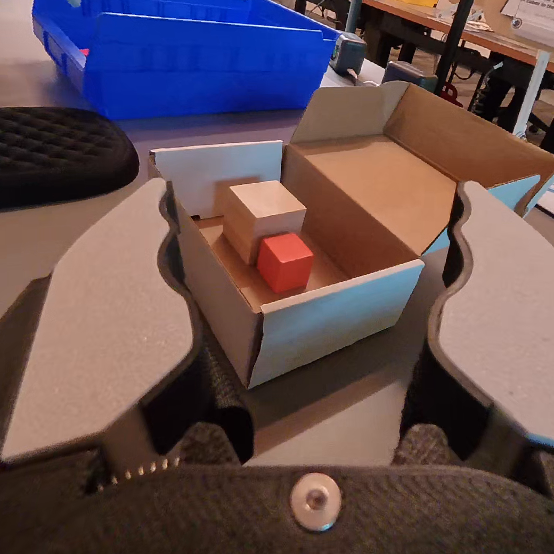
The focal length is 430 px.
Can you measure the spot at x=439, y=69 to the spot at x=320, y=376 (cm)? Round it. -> ~170cm
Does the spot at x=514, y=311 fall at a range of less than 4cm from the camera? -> No
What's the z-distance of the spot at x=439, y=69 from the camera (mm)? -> ~1551mm
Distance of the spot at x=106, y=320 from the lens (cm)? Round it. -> ~8cm
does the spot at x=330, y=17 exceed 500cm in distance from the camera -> No
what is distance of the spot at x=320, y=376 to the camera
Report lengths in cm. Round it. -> ~24cm
